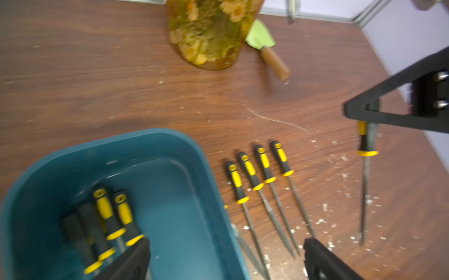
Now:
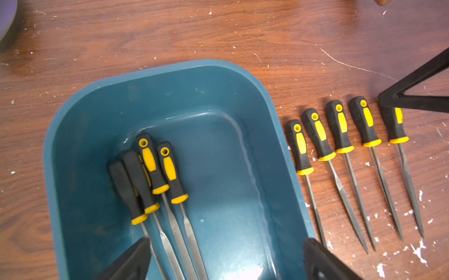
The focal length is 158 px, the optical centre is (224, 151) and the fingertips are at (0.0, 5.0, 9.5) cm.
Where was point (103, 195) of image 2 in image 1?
[55, 249]
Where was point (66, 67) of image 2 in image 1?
[18, 128]
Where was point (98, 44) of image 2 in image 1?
[55, 107]
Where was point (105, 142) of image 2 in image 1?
[60, 198]
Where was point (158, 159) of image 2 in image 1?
[113, 206]
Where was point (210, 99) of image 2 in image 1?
[160, 151]
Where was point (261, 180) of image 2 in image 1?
[207, 213]
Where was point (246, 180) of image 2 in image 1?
[195, 214]
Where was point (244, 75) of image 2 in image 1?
[184, 139]
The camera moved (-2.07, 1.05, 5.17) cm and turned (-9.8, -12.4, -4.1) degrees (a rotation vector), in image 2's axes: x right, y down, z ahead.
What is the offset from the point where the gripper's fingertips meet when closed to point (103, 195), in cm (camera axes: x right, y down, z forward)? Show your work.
Match in image 1: (55, 249)
Lens distortion: small, but non-square pixels can throw off triangulation
Depth: about 15.0 cm
Right of the camera: about -11.5 cm
Down from the camera: about 3.9 cm
From the fingertips = (right, down, depth) - fingertips = (-11.5, 3.9, 15.0) - (0.0, 5.0, 9.5) = (-11.5, -1.1, 5.5) cm
Would closing now pinch that exact spot? no
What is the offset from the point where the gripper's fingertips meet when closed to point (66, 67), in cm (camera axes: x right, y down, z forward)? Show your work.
Match in image 1: (18, 128)
Lens distortion: small, but non-square pixels can throw off triangulation
Depth: about 17.9 cm
Right of the camera: about -18.0 cm
Down from the camera: about -9.0 cm
From the fingertips = (right, down, depth) - fingertips = (-18.0, -9.0, 17.9) - (0.0, 5.0, 9.5) = (-18.0, -14.0, 8.4) cm
Would closing now pinch that exact spot? no
